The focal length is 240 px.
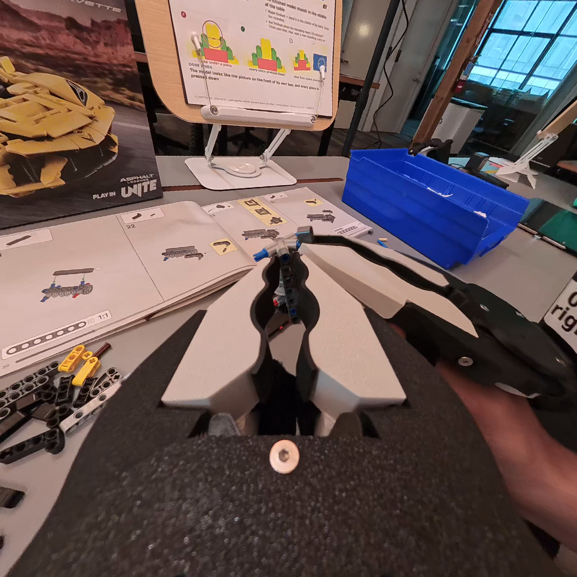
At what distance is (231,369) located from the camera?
7.2 cm

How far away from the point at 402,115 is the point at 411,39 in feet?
3.55

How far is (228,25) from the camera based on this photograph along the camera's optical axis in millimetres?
362

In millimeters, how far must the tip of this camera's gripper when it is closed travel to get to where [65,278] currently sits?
270

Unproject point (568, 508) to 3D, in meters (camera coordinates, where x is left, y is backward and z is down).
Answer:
(-0.152, -0.132, 0.120)

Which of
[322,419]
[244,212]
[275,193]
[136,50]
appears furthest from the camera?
[136,50]

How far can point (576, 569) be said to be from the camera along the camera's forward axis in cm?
16.8

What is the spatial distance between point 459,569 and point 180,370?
70 millimetres

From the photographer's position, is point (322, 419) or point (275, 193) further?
point (275, 193)

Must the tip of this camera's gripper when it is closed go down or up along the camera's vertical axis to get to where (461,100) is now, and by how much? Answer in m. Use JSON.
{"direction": "up", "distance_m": 3.230}

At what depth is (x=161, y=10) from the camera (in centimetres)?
32.2

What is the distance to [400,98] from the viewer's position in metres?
4.56

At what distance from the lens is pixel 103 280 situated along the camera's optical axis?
0.27 metres

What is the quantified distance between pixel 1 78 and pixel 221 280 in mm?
291

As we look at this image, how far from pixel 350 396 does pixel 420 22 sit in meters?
6.11

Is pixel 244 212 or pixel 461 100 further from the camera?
pixel 461 100

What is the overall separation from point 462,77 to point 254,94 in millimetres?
4622

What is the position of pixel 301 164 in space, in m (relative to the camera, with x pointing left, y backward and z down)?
(-0.036, -0.682, -0.350)

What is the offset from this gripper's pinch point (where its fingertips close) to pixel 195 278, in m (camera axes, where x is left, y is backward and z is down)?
(0.111, -0.135, 0.003)

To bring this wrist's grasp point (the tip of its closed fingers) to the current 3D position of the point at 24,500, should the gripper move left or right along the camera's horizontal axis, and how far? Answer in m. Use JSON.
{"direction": "left", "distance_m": 0.162}

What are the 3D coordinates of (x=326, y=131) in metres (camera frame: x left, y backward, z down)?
(-0.355, -2.260, -1.466)

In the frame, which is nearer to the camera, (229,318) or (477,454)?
(477,454)

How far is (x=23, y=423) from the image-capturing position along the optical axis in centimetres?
17.3

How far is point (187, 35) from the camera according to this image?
1.125 feet

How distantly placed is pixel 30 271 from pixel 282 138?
0.48 metres

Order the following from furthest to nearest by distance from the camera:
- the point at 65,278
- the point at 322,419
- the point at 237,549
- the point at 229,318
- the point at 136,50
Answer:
the point at 136,50, the point at 65,278, the point at 322,419, the point at 229,318, the point at 237,549

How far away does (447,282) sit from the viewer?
0.16 metres
